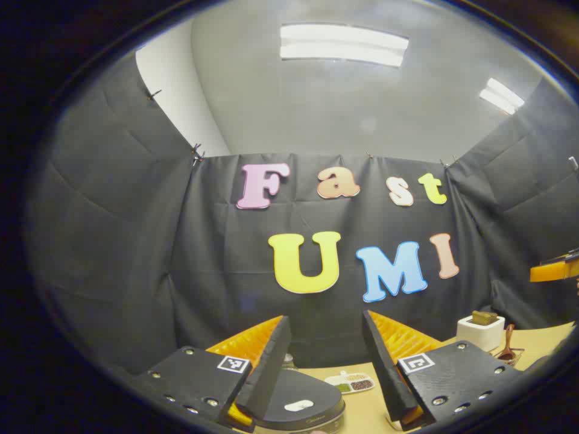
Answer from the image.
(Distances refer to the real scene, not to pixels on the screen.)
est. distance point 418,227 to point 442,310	62.1 centimeters.
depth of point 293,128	243.5 centimeters.
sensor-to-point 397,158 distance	131.2 centimeters.
